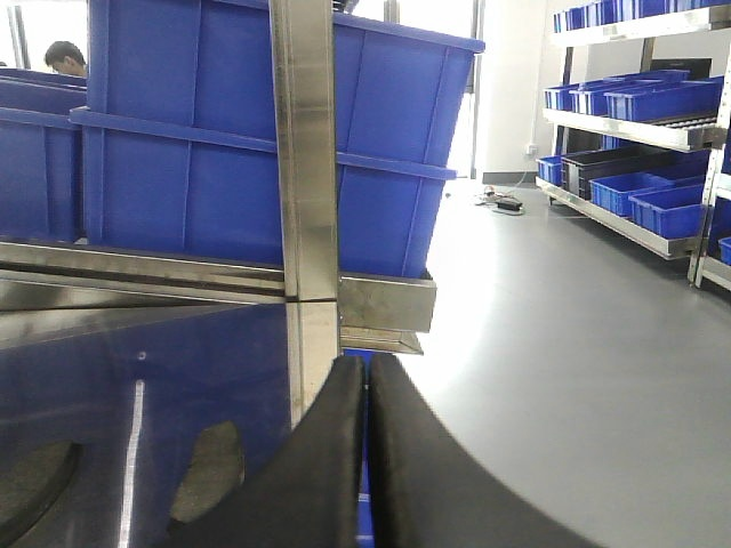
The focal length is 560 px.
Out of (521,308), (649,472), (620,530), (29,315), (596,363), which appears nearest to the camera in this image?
(29,315)

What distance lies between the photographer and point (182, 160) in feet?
2.263

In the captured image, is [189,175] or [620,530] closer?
[189,175]

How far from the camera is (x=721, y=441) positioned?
1.810 meters

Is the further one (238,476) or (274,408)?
(274,408)

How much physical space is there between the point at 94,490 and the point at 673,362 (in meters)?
2.389

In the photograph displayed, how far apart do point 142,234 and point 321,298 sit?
0.251 m

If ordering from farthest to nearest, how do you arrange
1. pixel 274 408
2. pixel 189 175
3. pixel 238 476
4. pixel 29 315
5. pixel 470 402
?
pixel 470 402 > pixel 189 175 > pixel 29 315 > pixel 274 408 > pixel 238 476

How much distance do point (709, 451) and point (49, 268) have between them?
1.904 m

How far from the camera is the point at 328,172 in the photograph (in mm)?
617

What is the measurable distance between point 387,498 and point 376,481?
10 mm

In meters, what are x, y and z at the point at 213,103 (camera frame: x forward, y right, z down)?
(0.673, -0.181, -0.183)

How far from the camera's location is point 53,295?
640 mm

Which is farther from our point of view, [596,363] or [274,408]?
[596,363]

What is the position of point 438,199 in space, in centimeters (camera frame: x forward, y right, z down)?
(74.2, 9.6, -7.6)

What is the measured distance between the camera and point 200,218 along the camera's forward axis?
0.716 m

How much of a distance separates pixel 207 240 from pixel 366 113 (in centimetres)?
25.8

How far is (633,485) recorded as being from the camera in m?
1.619

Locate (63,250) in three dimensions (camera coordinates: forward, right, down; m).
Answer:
(0.669, -0.356, -0.007)

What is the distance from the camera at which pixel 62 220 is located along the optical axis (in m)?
0.745

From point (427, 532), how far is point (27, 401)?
1.606 ft

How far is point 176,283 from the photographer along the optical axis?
68.9 cm

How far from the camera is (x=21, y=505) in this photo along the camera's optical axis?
0.333 metres
